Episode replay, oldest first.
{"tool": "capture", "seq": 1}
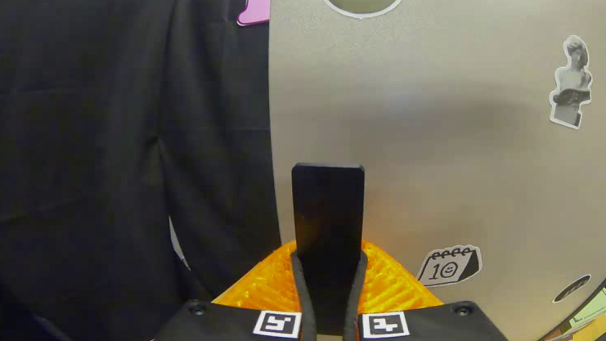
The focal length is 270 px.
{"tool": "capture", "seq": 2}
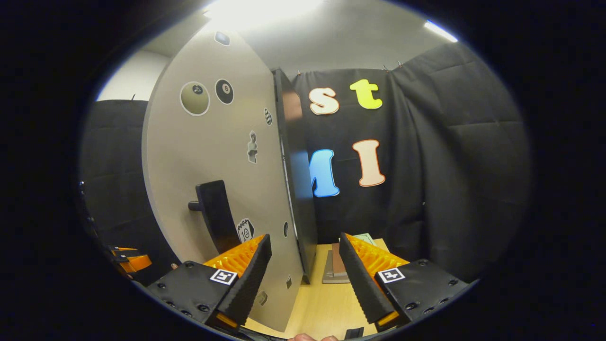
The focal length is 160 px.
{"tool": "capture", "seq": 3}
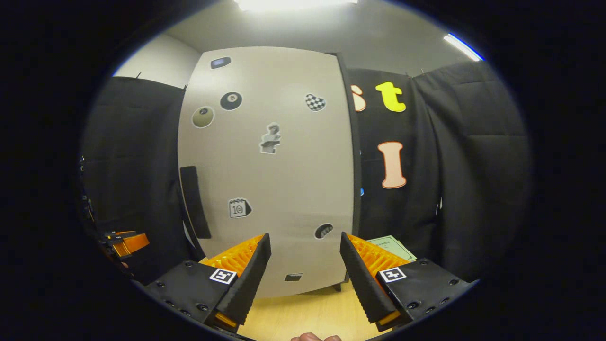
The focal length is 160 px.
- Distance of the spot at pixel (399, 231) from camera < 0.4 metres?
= no
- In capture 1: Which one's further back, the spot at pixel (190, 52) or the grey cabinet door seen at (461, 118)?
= spot at pixel (190, 52)
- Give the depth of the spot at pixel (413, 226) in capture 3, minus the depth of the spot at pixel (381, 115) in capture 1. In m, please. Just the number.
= 0.593
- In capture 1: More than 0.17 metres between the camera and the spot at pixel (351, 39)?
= no
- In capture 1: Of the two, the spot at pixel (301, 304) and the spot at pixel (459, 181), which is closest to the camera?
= spot at pixel (301, 304)
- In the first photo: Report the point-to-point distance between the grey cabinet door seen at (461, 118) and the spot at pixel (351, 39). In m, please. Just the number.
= 0.080
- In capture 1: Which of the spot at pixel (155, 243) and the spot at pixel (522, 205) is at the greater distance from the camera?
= spot at pixel (155, 243)
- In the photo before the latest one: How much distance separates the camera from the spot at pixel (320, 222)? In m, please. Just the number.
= 0.886
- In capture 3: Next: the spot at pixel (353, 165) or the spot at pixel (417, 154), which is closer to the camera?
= spot at pixel (353, 165)
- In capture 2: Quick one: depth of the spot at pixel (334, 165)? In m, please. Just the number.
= 0.869
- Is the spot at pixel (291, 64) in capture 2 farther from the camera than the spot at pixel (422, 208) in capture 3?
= yes
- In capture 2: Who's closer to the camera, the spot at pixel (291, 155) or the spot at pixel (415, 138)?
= spot at pixel (291, 155)
